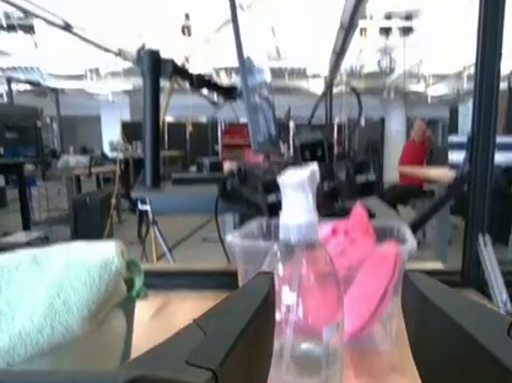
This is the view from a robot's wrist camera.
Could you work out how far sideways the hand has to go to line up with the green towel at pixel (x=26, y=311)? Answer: left by 0.191 m
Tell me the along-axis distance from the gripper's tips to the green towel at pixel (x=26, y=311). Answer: 0.123 m
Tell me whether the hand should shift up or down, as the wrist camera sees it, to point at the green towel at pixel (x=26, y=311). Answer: down
